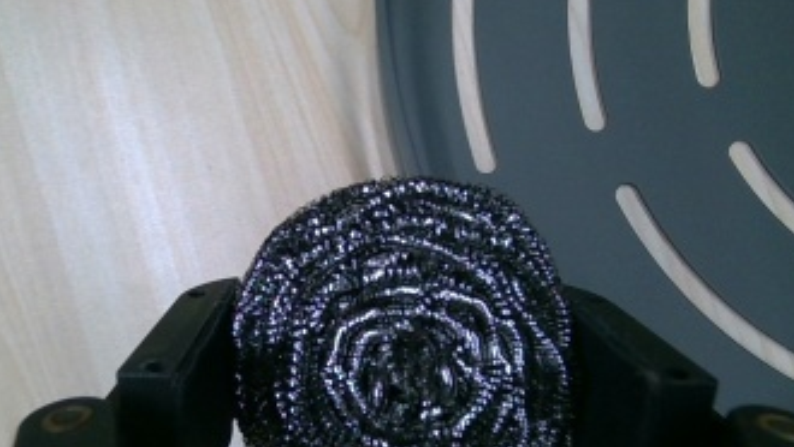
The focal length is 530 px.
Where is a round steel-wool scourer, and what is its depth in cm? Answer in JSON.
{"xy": [403, 320], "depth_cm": 6.6}
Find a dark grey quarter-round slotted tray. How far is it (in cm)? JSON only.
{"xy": [773, 106], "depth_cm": 17.6}
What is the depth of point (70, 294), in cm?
19.5
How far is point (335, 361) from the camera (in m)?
0.067
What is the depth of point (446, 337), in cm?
6.6
